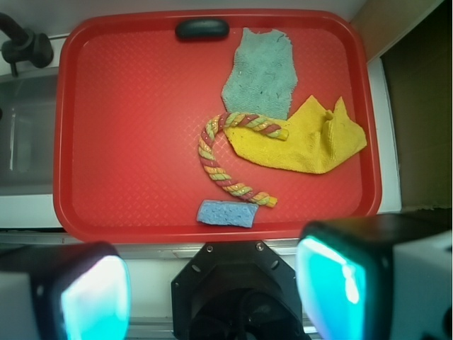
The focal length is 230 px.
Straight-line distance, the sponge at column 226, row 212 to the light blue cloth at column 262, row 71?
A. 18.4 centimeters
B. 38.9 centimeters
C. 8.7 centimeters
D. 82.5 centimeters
A
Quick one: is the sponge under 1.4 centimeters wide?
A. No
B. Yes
A
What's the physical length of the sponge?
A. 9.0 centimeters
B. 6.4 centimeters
B
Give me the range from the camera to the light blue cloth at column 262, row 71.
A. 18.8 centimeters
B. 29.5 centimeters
B
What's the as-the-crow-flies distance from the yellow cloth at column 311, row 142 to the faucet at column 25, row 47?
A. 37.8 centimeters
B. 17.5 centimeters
A
